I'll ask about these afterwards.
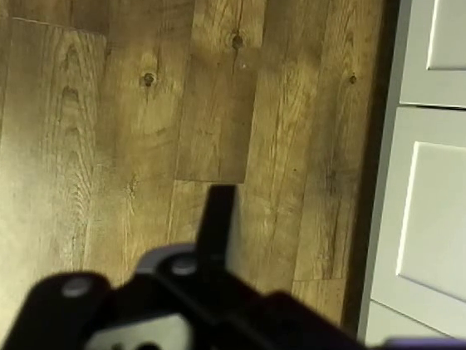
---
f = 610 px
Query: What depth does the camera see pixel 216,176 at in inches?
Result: 48.2
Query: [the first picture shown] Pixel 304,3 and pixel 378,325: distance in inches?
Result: 28.1
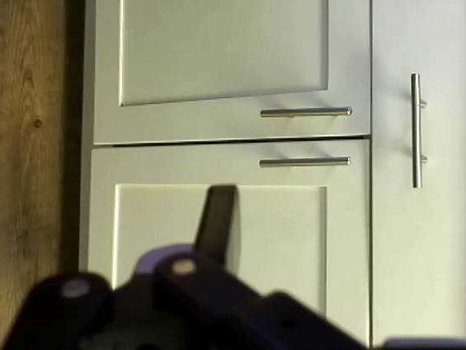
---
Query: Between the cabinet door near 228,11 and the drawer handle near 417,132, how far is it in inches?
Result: 16.4
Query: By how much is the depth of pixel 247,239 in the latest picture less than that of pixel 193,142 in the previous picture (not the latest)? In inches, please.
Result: 7.0
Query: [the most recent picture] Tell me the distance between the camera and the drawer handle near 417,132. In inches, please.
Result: 31.3
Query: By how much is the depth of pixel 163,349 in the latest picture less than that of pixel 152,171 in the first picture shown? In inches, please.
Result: 41.0
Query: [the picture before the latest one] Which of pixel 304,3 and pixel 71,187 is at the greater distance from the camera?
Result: pixel 304,3
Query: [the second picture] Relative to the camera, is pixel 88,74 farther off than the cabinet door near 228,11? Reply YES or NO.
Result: YES.
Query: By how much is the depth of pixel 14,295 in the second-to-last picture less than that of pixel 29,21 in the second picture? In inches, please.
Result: 6.6
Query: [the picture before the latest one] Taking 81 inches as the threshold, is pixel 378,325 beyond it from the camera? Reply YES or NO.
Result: NO.
